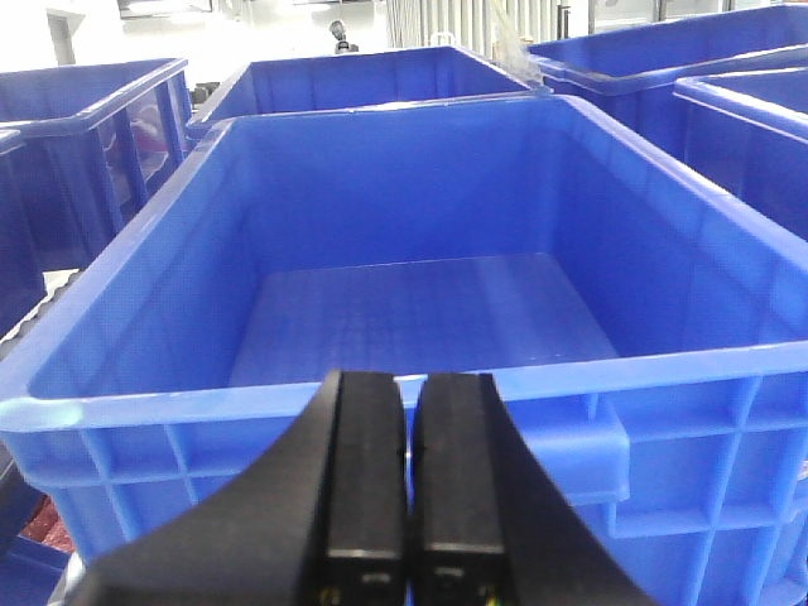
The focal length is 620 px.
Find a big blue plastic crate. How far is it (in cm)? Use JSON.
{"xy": [438, 72], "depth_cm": 94.8}
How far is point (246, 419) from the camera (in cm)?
20.6
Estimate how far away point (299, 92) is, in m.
0.94
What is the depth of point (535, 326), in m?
0.52
